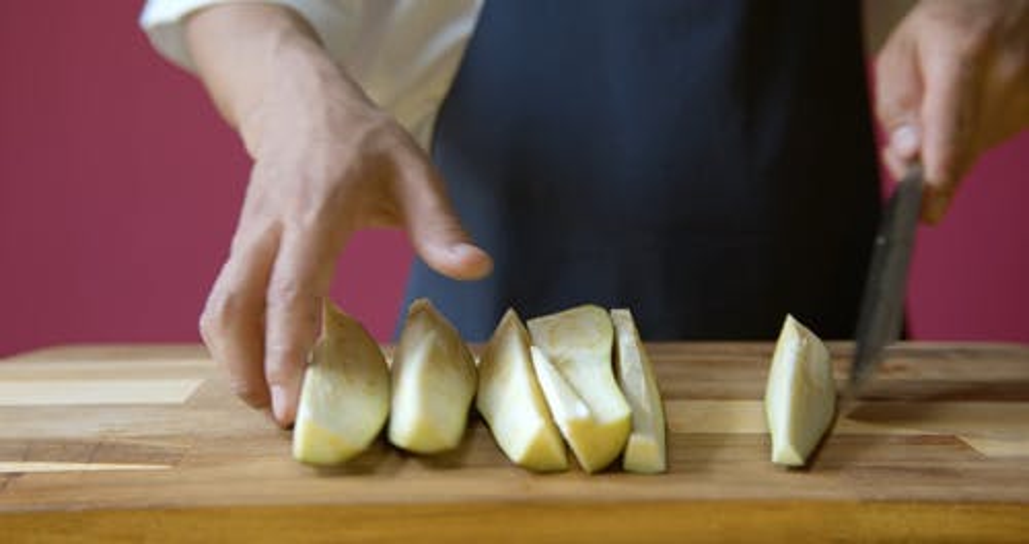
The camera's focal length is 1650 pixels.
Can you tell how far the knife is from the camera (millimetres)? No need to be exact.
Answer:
That's 853 mm.
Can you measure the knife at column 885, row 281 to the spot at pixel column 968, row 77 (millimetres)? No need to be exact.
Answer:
roughly 152 mm
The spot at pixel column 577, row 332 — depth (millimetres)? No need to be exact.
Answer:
Roughly 815 mm from the viewpoint.
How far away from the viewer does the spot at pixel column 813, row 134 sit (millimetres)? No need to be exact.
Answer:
Depth: 1051 mm.
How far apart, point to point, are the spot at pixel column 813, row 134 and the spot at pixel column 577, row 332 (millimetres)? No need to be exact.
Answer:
Around 309 mm.
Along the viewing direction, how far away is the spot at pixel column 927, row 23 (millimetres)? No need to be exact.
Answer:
Approximately 950 mm.
